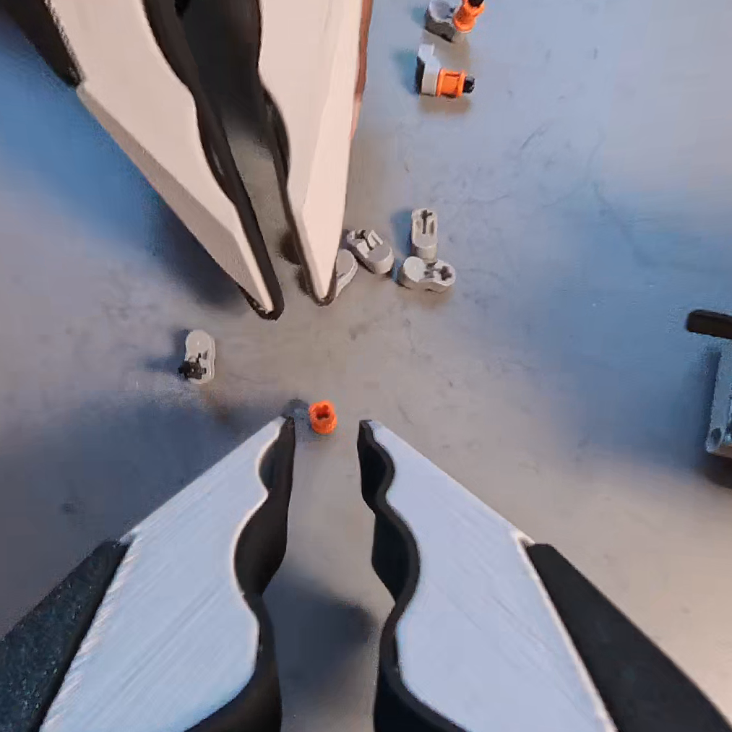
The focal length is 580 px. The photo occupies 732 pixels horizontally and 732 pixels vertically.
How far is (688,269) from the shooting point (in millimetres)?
189

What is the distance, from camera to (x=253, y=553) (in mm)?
94

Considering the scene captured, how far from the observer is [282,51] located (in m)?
0.140

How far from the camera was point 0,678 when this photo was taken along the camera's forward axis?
0.207ft

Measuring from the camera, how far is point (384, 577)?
105 millimetres

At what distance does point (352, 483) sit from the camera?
16.1cm

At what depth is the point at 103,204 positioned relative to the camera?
19.7cm

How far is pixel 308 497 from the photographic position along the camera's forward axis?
6.26 inches

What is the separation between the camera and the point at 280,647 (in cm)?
14.2
